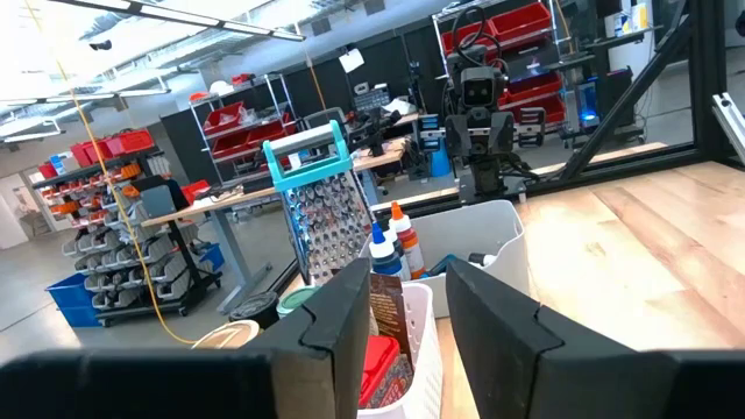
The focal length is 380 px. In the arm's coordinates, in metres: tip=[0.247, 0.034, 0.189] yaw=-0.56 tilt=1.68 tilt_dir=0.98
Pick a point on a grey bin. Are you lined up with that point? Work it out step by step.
Grey bin: pixel (477, 228)
Going straight down, the gripper lands: below the image
Error right in the image ≈ 0.102 m
Error up in the image ≈ 0.404 m
Image right, in the arm's axes = (cos(yaw), sin(yaw)) = (cos(-0.56), sin(-0.56)) = (0.847, -0.531)
Image up, in the arm's axes = (-sin(yaw), cos(yaw)) = (0.531, 0.847)
Move = error right · image right + error up · image up = 0.102 · (0.847, -0.531) + 0.404 · (0.531, 0.847) = (0.301, 0.288) m
New position = tip + move = (0.247, 0.034) + (0.301, 0.288) = (0.548, 0.322) m
Distance to move = √(0.301² + 0.288²) = 0.417 m
Lined up (within 0.02 m)? 0.417 ≥ 0.02, so no
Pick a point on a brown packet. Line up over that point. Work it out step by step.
Brown packet: pixel (387, 291)
Going straight down, the gripper lands: below the image
Error right in the image ≈ -0.023 m
Error up in the image ≈ 0.172 m
Image right, in the arm's axes = (cos(yaw), sin(yaw)) = (cos(-0.56), sin(-0.56)) = (0.847, -0.531)
Image up, in the arm's axes = (-sin(yaw), cos(yaw)) = (0.531, 0.847)
Move = error right · image right + error up · image up = -0.023 · (0.847, -0.531) + 0.172 · (0.531, 0.847) = (0.072, 0.158) m
New position = tip + move = (0.247, 0.034) + (0.072, 0.158) = (0.319, 0.192) m
Distance to move = √(0.072² + 0.158²) = 0.174 m
Already lined up (within 0.02 m)? 0.174 ≥ 0.02, so no
